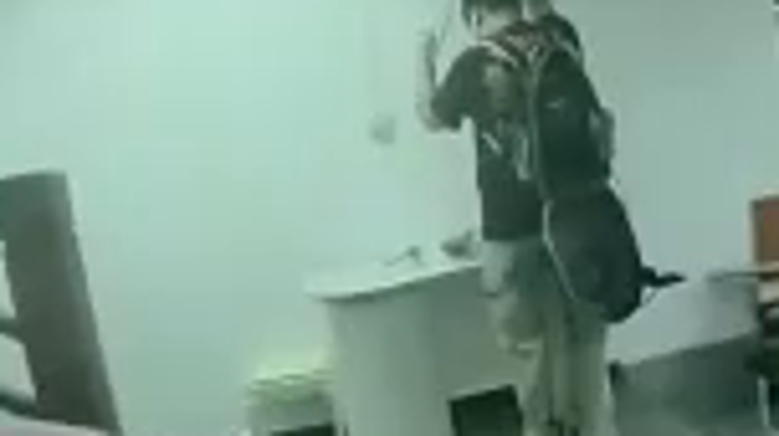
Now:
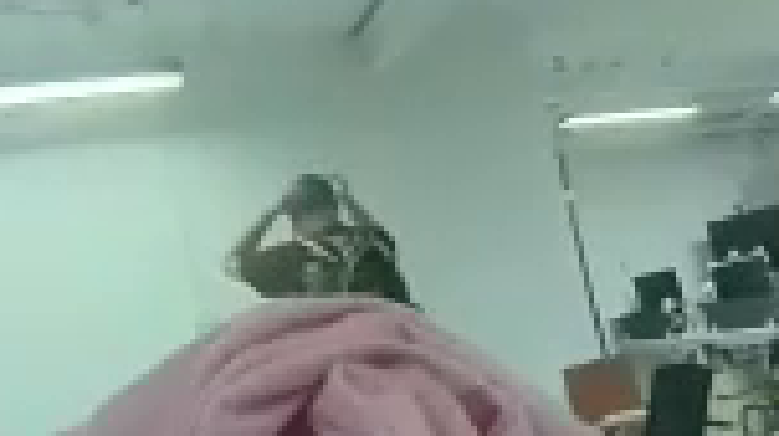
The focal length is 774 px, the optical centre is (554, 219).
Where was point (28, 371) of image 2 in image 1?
[186, 164]
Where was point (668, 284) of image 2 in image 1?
out of view
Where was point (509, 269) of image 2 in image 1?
[707, 83]
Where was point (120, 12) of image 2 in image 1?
out of view
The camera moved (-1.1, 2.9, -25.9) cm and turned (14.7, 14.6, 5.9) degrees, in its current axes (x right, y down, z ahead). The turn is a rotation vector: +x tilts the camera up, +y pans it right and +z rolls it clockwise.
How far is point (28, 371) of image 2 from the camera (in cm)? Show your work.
Same point in image 1: (186, 164)
Lens distortion: too large to triangulate
Depth by eye ≈ 268.1 cm
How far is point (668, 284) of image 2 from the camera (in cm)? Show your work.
Same point in image 1: out of view, so can't triangulate
Depth by eye ≈ 642.1 cm
